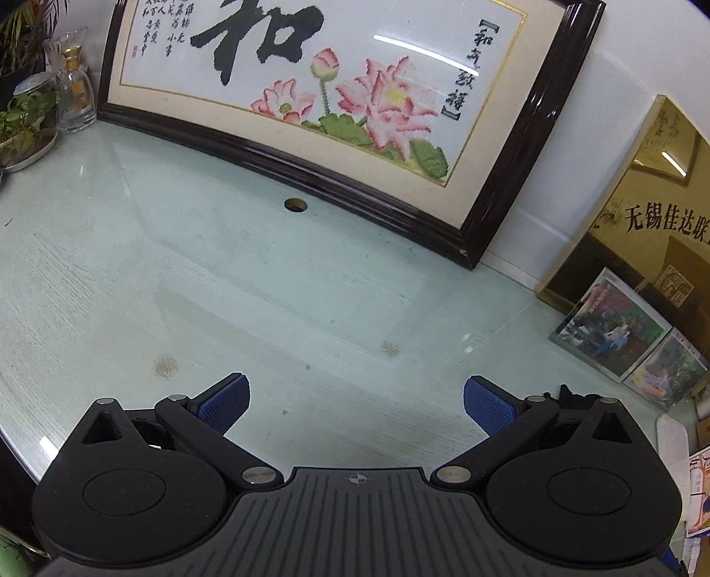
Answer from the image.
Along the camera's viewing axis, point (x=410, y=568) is 4 cm out.
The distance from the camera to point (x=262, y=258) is 39 cm.
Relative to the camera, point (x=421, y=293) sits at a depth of 42 cm.
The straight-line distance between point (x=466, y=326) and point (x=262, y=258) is 27 cm.
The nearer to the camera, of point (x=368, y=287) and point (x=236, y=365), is point (x=236, y=365).
